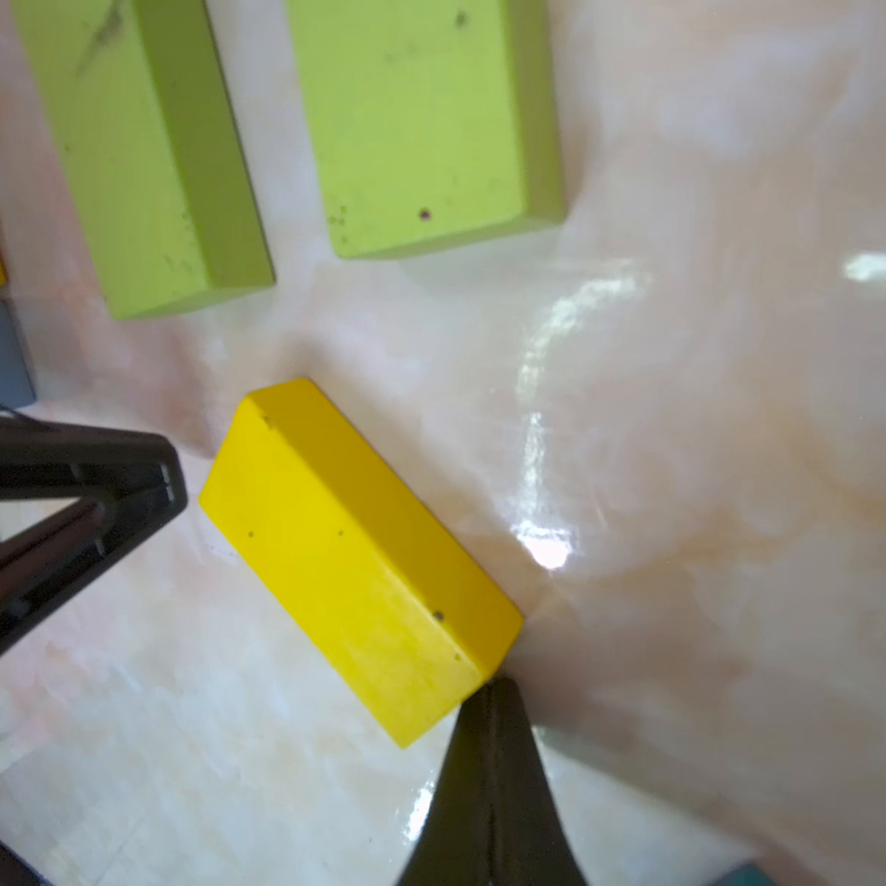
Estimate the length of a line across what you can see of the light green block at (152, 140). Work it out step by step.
Physical size ≈ 3.3 cm
Edges: (63, 165), (233, 118)
Size in the image = √((233 − 63)² + (165 − 118)²) = 176 px
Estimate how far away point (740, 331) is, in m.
0.065
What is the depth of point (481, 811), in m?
0.066
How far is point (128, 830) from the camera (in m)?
0.202
